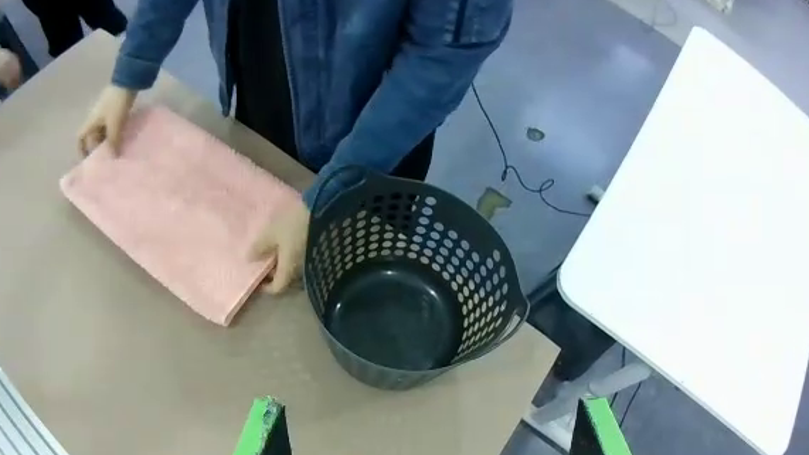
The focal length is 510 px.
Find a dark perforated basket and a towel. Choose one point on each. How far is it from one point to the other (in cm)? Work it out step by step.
Dark perforated basket: pixel (411, 277), depth ≈ 78.2 cm
Towel: pixel (180, 201), depth ≈ 75.6 cm
Gap in the image plane ≈ 38.8 cm
Depth gap = 78.2 − 75.6 = 2.6 cm
Total distance = √(gap in the image plane² + depth gap²) = √(38.8² + 2.6²) = 38.9 cm
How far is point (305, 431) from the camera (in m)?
0.674
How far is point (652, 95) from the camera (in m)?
2.508
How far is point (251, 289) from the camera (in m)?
0.724
